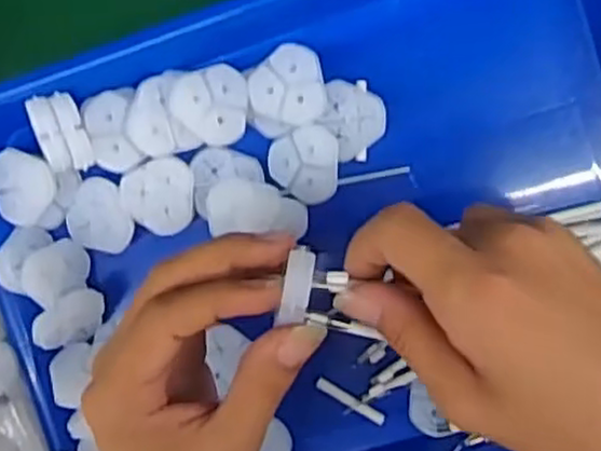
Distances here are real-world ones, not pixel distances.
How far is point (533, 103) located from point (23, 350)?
27.9 cm

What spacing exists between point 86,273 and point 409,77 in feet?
0.62

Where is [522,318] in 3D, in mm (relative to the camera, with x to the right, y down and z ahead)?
(70, 30, 242)

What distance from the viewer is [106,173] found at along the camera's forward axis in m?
0.39

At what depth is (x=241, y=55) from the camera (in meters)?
0.38

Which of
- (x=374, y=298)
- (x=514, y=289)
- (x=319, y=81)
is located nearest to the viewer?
(x=514, y=289)

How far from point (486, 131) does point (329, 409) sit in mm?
160

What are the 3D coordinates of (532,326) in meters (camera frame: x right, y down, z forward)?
(0.074, 0.032, 0.242)

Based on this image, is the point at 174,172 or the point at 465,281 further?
the point at 174,172

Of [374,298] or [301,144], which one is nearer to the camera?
[374,298]

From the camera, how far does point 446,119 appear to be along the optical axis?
0.38 metres

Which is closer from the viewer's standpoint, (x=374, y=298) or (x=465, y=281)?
(x=465, y=281)

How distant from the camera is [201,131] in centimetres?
37.0

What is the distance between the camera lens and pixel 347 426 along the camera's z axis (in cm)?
39.0

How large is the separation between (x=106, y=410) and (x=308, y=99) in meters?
0.17

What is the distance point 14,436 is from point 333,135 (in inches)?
8.50

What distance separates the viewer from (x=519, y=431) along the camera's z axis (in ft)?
0.83

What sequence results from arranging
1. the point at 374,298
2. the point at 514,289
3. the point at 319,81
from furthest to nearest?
the point at 319,81 → the point at 374,298 → the point at 514,289

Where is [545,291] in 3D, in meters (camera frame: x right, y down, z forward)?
(0.078, 0.021, 0.244)

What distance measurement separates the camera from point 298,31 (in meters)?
0.38

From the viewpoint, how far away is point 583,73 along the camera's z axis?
1.195ft

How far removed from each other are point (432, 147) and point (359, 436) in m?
0.15

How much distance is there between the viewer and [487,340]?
24.6cm
